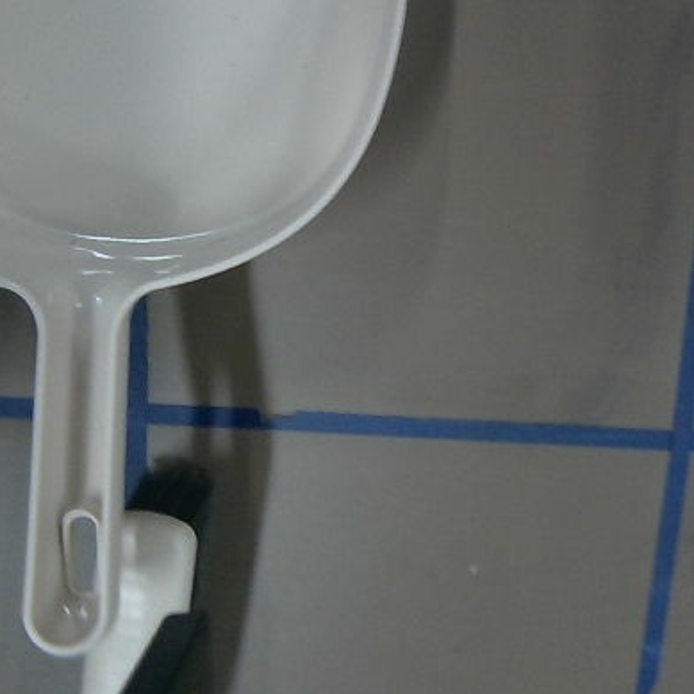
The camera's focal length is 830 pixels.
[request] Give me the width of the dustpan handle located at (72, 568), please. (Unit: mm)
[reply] 29 mm
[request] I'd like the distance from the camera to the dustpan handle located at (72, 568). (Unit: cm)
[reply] 29.5 cm
